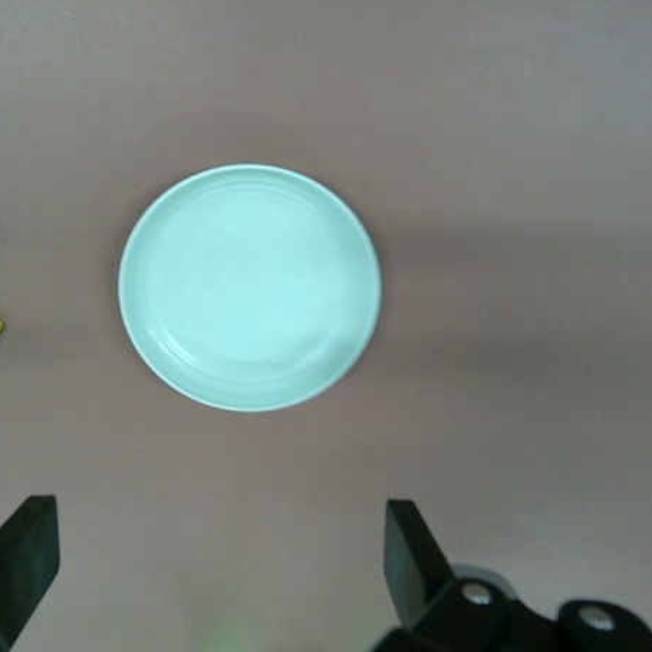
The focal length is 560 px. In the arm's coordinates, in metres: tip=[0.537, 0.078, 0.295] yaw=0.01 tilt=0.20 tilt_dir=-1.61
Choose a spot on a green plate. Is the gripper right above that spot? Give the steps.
Green plate: at (249, 287)
Where the gripper would land: (248, 271)
Offset right in the image: about 0.000 m
Offset up in the image: about -0.014 m
Image right, in the arm's axes = (cos(yaw), sin(yaw)) = (cos(0.01), sin(0.01)) = (1.000, 0.010)
Image up, in the arm's axes = (-sin(yaw), cos(yaw)) = (-0.010, 1.000)
Move = offset right * image right + offset up * image up = 0.000 * (1.000, 0.010) + (-0.014) * (-0.010, 1.000) = (0.000, -0.014) m
Goal = tip + move = (0.537, 0.078) + (0.000, -0.014) = (0.537, 0.064) m
Length of the move = sqrt(0.000^2 + (-0.014)^2) = 0.014 m
Lined up (within 0.02 m)? 0.014 < 0.02, so yes
